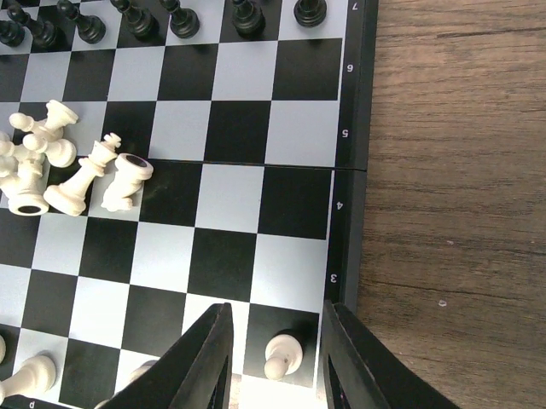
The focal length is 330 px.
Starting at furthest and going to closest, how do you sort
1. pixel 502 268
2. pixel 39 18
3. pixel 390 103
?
1. pixel 39 18
2. pixel 390 103
3. pixel 502 268

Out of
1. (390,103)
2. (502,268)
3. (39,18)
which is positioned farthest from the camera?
(39,18)

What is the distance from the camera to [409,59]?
16.5 cm

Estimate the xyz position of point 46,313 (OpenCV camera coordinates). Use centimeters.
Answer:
(-12.0, 5.8, 17.5)

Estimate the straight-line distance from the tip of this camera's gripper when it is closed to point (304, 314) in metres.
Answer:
0.05

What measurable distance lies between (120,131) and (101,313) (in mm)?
96

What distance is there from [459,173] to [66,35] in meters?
0.23

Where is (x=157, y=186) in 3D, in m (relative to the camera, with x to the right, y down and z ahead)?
(-0.058, -0.009, 0.170)

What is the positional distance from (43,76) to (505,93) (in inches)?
9.91

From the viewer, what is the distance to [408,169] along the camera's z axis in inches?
6.23

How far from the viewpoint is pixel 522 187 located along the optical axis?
14.6cm

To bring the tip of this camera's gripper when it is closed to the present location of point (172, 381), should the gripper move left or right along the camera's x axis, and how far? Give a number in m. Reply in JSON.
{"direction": "left", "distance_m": 0.018}

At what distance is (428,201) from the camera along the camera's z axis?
0.506 ft

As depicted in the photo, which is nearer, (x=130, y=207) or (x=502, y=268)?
(x=502, y=268)

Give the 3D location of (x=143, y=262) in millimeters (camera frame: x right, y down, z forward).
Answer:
(-64, 29, 166)

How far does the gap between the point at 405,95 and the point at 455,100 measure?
2.3cm

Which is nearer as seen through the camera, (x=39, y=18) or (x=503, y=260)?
(x=503, y=260)

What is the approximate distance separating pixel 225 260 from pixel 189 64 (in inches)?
4.11

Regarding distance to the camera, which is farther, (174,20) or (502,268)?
(174,20)

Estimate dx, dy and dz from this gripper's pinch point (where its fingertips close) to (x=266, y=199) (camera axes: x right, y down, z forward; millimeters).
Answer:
(-4, -37, 60)

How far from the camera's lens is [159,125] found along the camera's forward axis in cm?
17.4

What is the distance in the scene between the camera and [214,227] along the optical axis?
6.28 inches

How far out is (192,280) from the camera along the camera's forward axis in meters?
0.16

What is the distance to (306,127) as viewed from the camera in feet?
0.51

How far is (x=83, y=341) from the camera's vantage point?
0.17 meters

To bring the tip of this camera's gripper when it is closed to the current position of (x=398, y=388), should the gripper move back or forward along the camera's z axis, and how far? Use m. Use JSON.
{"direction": "back", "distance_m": 0.042}

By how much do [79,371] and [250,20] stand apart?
0.20 m
